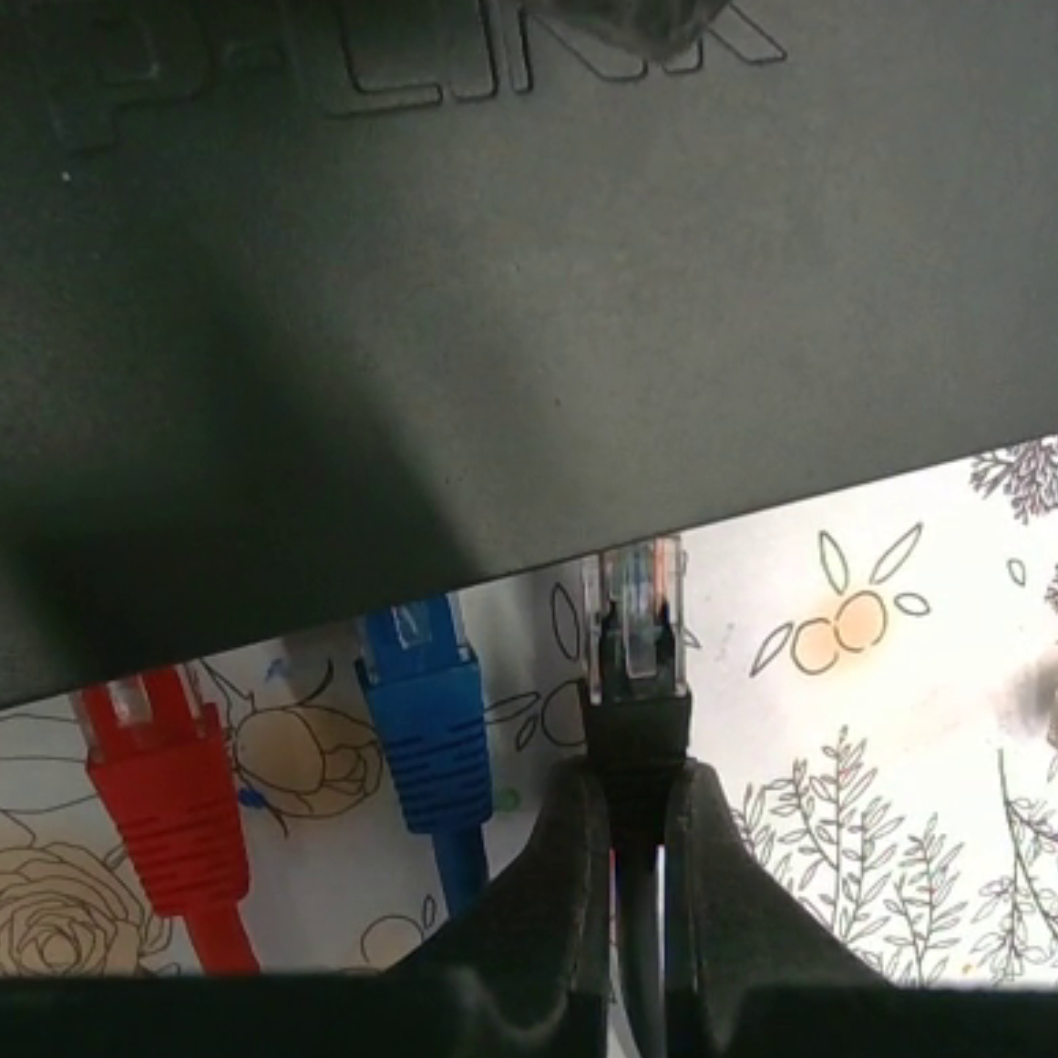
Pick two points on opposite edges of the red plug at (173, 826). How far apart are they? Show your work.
Real span ≈ 1.2 cm
Edges: (122, 838), (239, 813)
Apparent span = √((239 − 122)² + (838 − 813)²) = 120 px
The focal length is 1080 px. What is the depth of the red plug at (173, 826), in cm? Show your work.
Distance = focal length × real span ÷ apparent span = 1080 × 1.2 ÷ 120 = 10.8 cm
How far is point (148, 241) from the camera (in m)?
0.088
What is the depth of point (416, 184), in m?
0.094
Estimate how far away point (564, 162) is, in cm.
9.8
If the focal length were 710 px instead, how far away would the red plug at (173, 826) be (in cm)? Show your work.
Distance = focal length × real span ÷ apparent span = 710 × 1.2 ÷ 120 = 7.1 cm
